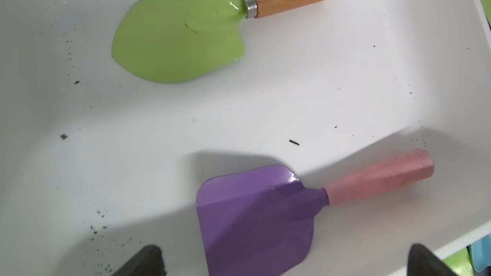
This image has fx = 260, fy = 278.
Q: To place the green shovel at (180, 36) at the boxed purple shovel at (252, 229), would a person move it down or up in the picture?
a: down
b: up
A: a
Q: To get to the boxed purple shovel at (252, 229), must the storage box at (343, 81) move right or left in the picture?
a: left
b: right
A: a
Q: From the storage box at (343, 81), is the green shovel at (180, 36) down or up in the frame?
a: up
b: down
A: a
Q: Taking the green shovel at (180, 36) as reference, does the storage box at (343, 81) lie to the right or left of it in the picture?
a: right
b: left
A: a
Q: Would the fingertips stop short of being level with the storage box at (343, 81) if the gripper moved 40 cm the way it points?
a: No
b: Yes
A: a
